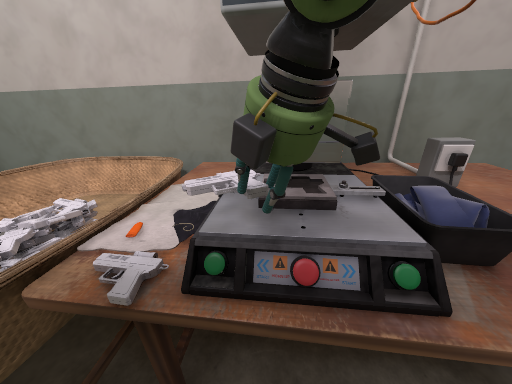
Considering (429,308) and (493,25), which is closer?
(429,308)

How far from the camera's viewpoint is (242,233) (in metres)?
0.315

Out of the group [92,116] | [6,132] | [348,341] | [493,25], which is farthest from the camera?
[6,132]

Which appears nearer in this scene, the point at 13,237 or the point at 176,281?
the point at 176,281

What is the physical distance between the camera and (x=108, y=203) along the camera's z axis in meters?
1.015

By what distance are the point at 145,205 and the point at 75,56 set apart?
1001 millimetres

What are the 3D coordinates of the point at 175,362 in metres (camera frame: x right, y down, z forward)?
(-0.258, 0.547, 0.629)

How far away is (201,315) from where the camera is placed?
0.900 ft

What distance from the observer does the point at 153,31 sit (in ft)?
2.934

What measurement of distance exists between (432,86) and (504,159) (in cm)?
52.1

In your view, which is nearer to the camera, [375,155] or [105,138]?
[375,155]

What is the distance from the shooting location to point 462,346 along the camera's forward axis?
232 millimetres

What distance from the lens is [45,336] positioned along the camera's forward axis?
408 mm

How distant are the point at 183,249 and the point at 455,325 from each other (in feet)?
1.433

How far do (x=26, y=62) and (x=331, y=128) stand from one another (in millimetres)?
1622

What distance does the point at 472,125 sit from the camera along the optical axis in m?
0.894

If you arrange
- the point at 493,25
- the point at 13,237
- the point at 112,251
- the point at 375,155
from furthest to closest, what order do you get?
the point at 493,25
the point at 13,237
the point at 112,251
the point at 375,155

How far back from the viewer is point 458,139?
24.07 inches

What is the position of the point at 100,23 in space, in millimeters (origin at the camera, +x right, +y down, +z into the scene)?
(-719, -779, 906)

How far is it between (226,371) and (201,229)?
81.7 centimetres

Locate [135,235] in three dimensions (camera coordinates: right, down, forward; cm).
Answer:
(-27.0, 9.7, 43.8)

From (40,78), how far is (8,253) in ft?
3.554

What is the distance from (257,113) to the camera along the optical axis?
16.5cm
